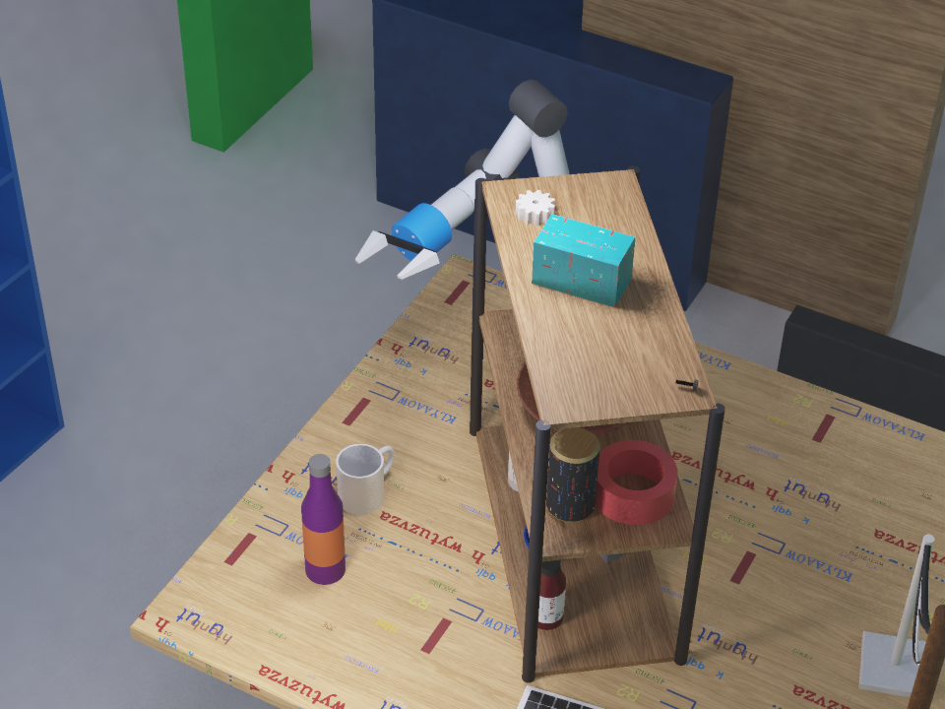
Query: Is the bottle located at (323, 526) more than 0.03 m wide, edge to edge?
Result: Yes
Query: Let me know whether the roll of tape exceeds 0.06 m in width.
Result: Yes
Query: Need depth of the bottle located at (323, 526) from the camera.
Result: 2.70 m
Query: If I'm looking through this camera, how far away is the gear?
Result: 2.61 m
